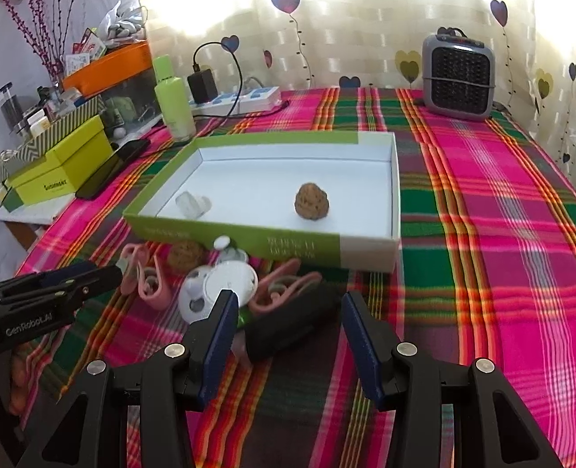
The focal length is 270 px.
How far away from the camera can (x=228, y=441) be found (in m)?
0.117

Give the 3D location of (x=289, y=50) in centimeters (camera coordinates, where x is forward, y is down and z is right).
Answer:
(48.8, -38.9, 0.4)

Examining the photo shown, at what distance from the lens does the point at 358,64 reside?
1.569ft

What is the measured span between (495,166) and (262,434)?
0.340 m

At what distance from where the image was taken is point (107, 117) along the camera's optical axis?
1.762 ft

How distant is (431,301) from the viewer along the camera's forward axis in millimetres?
158

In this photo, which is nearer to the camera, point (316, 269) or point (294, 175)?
point (316, 269)

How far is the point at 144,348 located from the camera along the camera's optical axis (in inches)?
6.53

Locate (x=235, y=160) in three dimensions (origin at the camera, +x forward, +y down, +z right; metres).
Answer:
(0.326, -0.090, -0.065)

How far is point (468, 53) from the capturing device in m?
0.260

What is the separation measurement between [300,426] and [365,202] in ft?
0.602

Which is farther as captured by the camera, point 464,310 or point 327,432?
point 464,310

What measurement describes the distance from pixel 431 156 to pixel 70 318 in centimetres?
35.6

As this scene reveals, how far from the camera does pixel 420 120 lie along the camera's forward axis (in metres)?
0.346

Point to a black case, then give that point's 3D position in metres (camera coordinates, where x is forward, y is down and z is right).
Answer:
(289, 325), at (0.142, 0.049, 0.001)

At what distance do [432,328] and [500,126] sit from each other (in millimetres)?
381

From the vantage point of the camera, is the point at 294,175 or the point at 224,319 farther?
the point at 294,175

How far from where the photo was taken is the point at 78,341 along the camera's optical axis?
174 mm
